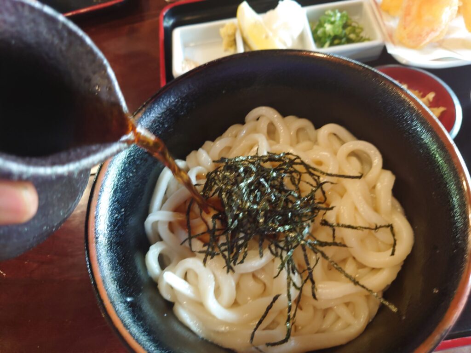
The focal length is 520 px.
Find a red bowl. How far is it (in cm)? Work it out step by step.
Pixel: (427, 86)
Edges: (384, 65), (462, 119)
Span in pixels = √((462 − 384)² + (119 − 65)²) = 95 px
True span ≈ 6.2 cm
Distance = focal length × true span ÷ span in pixels = 520 × 6.2 ÷ 95 = 33.9 cm
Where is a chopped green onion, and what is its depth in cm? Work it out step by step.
Pixel: (336, 30)
Edges: (311, 28), (370, 39)
Span in pixels = √((370 − 311)² + (39 − 28)²) = 60 px
True span ≈ 4.4 cm
Distance = focal length × true span ÷ span in pixels = 520 × 4.4 ÷ 60 = 38.1 cm
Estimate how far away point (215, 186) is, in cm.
28.7
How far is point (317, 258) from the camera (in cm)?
26.8
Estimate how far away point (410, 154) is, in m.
0.263
